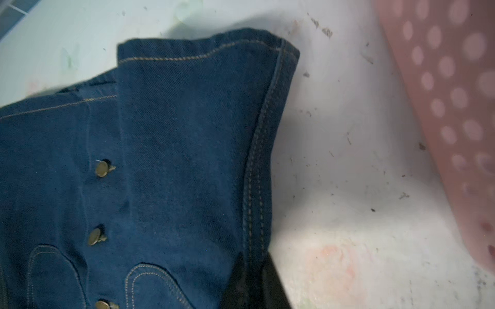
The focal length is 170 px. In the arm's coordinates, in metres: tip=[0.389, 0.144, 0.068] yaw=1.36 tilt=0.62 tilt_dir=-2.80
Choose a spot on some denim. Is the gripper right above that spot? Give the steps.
Denim: pixel (179, 115)
Going straight down, the gripper lands at: (272, 230)
Offset right in the image ≈ -0.052 m
Offset up in the image ≈ 0.081 m
Image right, in the arm's axes = (cos(yaw), sin(yaw)) = (cos(1.36), sin(1.36)) = (0.209, 0.978)
Image up, in the arm's axes = (-sin(yaw), cos(yaw)) = (-0.978, 0.209)
Move = offset right · image right + offset up · image up = -0.052 · (0.209, 0.978) + 0.081 · (-0.978, 0.209) = (-0.090, -0.034) m
Target = tip + move = (0.389, 0.144) + (-0.090, -0.034) = (0.299, 0.110) m
Length of the move = √((-0.090)² + (-0.034)²) = 0.096 m
Lined up (within 0.02 m)? 0.096 ≥ 0.02, so no
